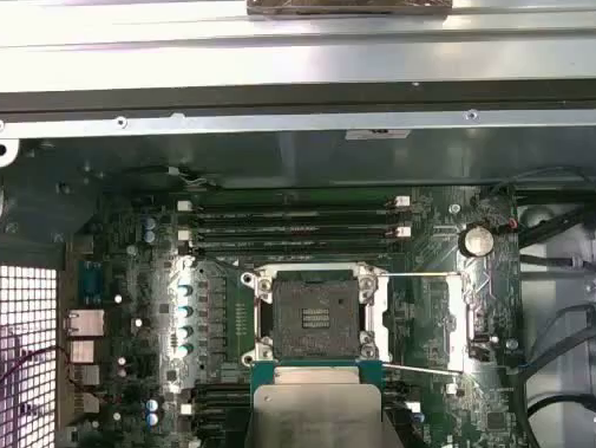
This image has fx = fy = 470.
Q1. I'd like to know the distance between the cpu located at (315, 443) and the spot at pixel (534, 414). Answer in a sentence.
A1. The distance from the cpu located at (315, 443) to the spot at pixel (534, 414) is 9.6in.

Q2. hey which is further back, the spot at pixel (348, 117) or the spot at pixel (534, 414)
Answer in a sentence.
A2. Of the spot at pixel (348, 117) and the spot at pixel (534, 414), the one sitting further away is the spot at pixel (534, 414).

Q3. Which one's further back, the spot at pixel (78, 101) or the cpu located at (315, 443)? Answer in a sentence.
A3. In terms of distance to the camera, between the spot at pixel (78, 101) and the cpu located at (315, 443) the larger belongs to the spot at pixel (78, 101).

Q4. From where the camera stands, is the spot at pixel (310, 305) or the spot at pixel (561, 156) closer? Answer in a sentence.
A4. From the camera's viewpoint, the closer of the spot at pixel (310, 305) and the spot at pixel (561, 156) is the spot at pixel (561, 156).

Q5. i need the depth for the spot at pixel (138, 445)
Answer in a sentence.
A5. Measured from the camera, the spot at pixel (138, 445) is 12.2in away.

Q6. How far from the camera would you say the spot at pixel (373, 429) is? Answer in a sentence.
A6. The camera is separated from the spot at pixel (373, 429) by 6.1in.

